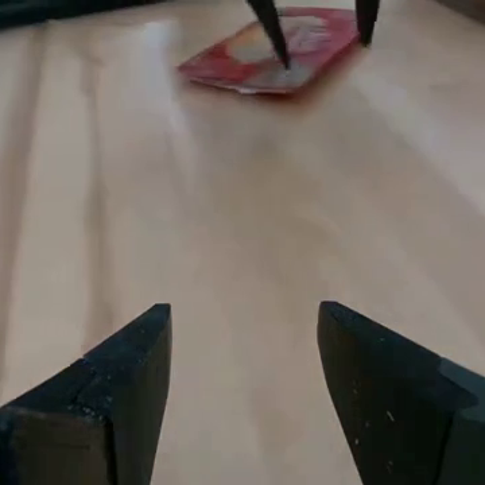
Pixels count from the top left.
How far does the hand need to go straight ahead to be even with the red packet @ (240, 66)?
286 mm ahead.
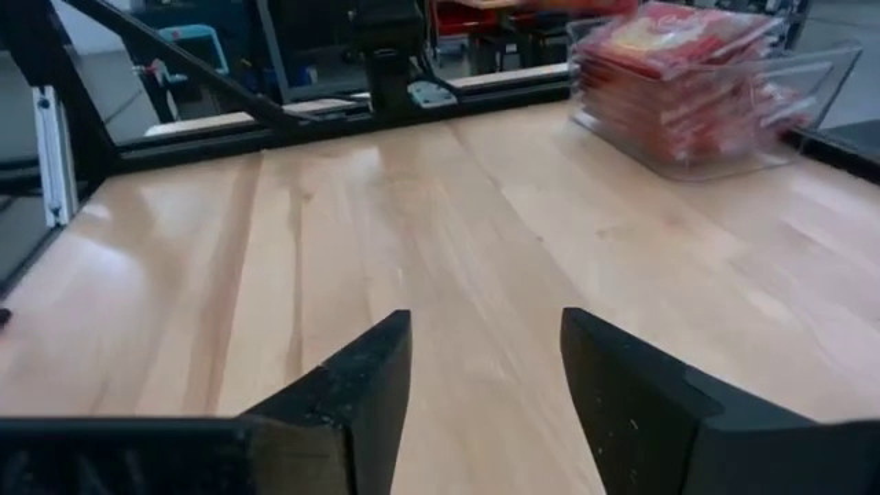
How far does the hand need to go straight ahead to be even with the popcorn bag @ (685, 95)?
309 mm ahead.
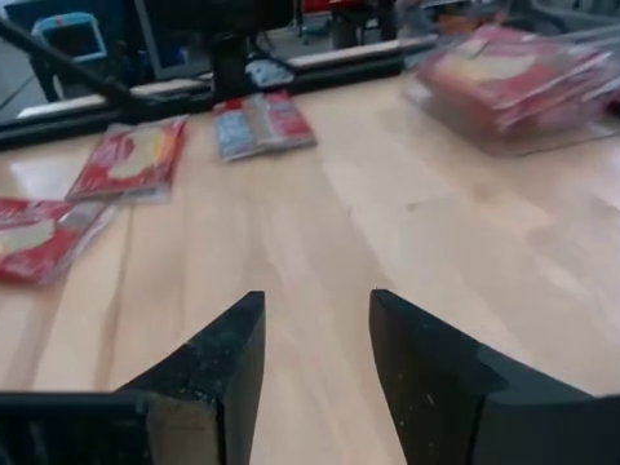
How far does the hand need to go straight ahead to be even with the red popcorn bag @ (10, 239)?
230 mm ahead.
